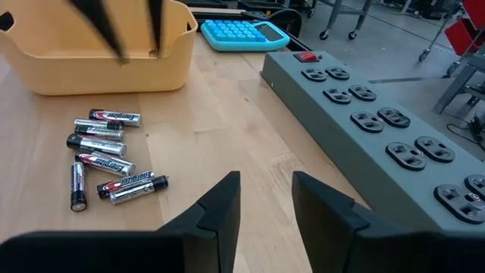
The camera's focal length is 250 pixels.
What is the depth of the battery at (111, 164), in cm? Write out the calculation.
Actual size ≈ 5.1 cm
Edge pixels: (76, 153), (134, 171)
Apparent size = √((134 − 76)² + (171 − 153)²) = 61 px
Depth = focal length × actual size ÷ apparent size = 250 × 5.1 ÷ 61 = 20.9 cm
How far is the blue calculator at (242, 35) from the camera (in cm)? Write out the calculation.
Actual size ≈ 15.8 cm
Edge pixels: (203, 35), (288, 37)
Apparent size = √((288 − 203)² + (37 − 35)²) = 85 px
Depth = focal length × actual size ÷ apparent size = 250 × 15.8 ÷ 85 = 46.5 cm
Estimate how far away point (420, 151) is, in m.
0.223
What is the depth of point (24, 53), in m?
0.227
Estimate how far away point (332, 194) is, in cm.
8.0
